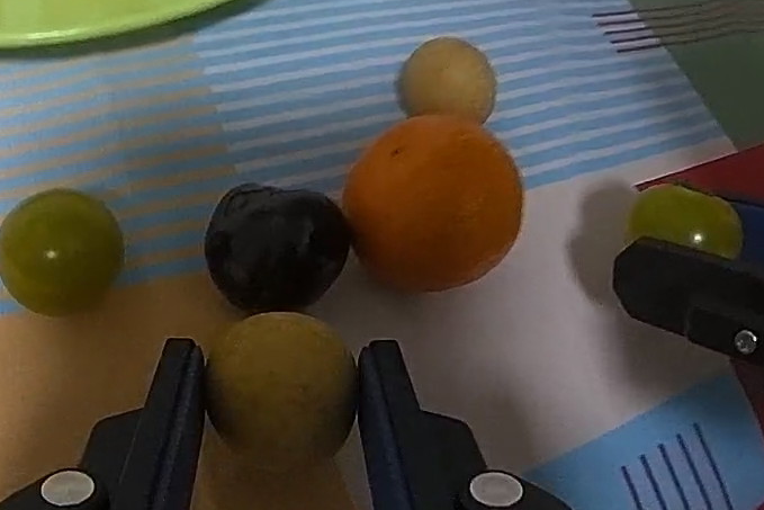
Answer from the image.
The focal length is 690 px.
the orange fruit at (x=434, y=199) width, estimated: 3.8 cm
